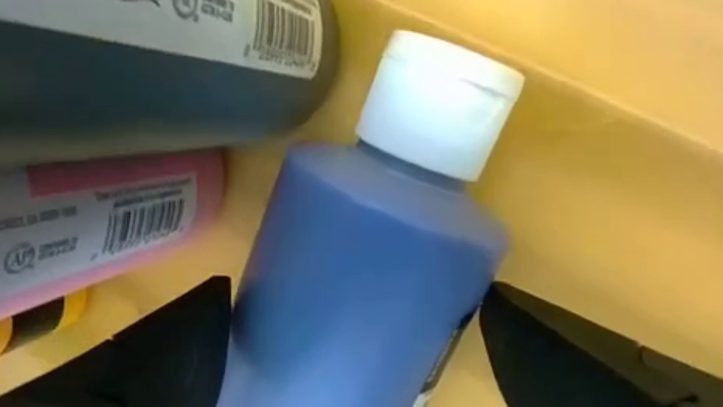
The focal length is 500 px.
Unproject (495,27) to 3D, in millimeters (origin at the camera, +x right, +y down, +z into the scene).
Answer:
(27, -36, 108)

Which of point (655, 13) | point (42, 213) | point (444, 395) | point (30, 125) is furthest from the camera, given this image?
point (444, 395)

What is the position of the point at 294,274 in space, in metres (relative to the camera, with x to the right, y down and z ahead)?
(-0.012, 0.012, 0.087)

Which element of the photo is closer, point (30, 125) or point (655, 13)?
point (30, 125)

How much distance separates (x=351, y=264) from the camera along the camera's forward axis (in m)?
0.083

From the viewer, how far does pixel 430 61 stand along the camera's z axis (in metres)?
0.087

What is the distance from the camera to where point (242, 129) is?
0.312 feet

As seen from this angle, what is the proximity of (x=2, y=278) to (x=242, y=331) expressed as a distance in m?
0.042

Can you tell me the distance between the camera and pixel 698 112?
0.341ft

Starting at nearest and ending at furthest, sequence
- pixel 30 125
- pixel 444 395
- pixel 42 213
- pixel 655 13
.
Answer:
1. pixel 30 125
2. pixel 42 213
3. pixel 655 13
4. pixel 444 395

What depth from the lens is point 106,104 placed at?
0.204ft

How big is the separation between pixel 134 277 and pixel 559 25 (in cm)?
12.4

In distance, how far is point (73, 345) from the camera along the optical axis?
0.489 feet

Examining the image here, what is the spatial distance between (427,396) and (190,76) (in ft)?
0.242

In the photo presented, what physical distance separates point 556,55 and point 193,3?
0.073 meters

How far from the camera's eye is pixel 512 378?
9.4 centimetres

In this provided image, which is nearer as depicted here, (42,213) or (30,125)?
(30,125)

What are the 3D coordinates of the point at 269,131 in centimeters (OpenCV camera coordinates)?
(-2.0, -1.5, 10.6)

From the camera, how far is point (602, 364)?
2.83 inches

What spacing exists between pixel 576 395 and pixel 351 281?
37 millimetres

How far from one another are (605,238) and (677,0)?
47mm

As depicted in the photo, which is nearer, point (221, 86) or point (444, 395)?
point (221, 86)

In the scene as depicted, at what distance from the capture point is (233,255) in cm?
13.1
